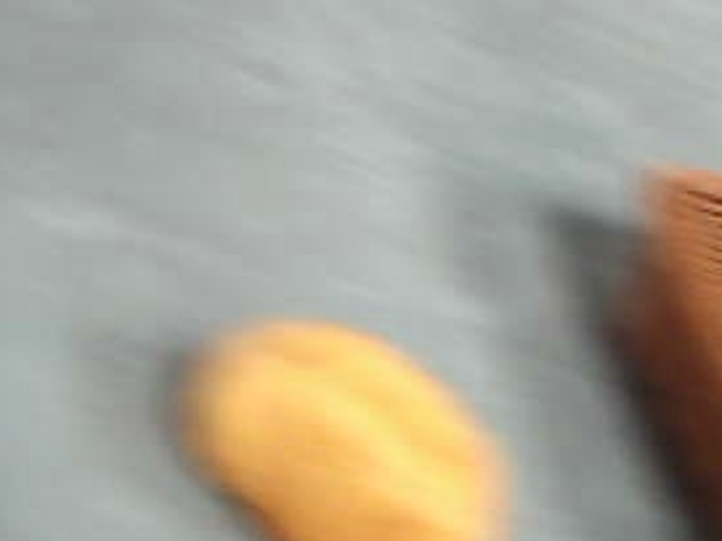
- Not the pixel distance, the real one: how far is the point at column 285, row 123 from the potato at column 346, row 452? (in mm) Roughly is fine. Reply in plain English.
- It comes to 212 millimeters.
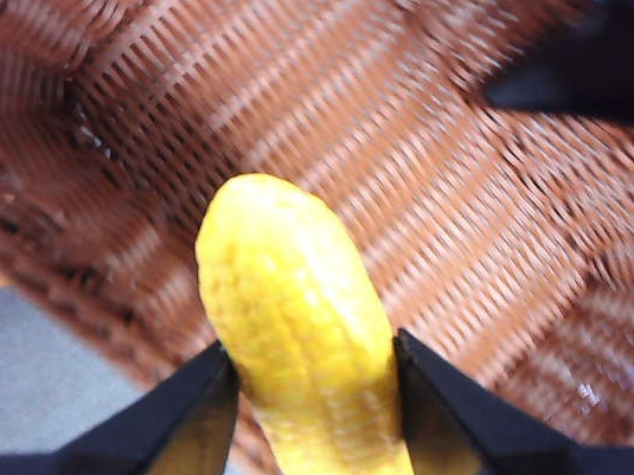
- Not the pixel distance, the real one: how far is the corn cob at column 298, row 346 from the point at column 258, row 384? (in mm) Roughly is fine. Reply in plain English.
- It comes to 17 millimeters.
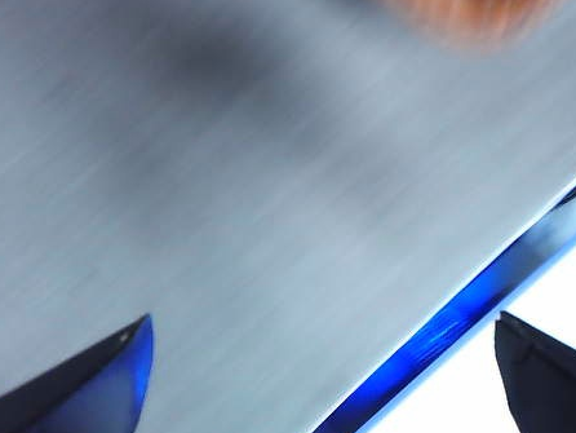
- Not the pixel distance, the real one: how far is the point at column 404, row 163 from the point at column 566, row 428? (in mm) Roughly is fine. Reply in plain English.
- It comes to 279 millimeters.
